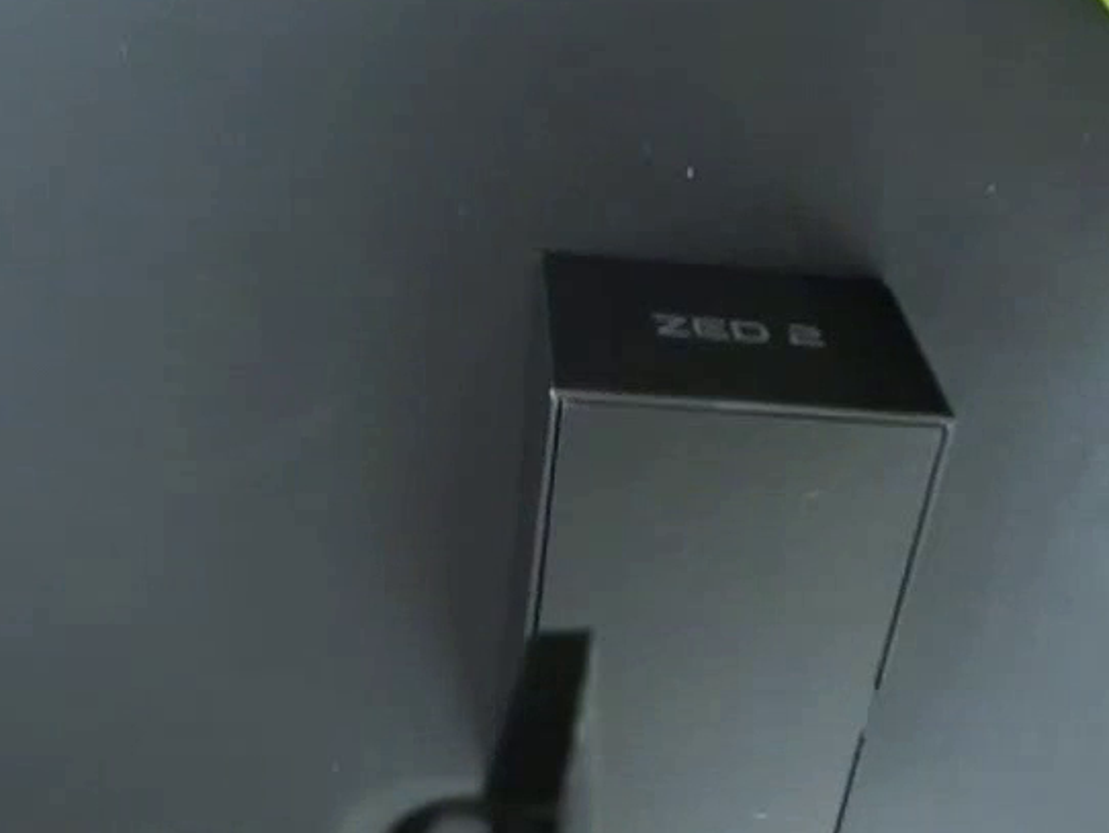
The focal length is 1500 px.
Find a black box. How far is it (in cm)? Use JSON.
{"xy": [743, 410], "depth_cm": 36.2}
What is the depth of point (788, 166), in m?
0.413
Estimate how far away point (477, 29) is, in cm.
37.9
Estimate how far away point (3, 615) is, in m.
0.461
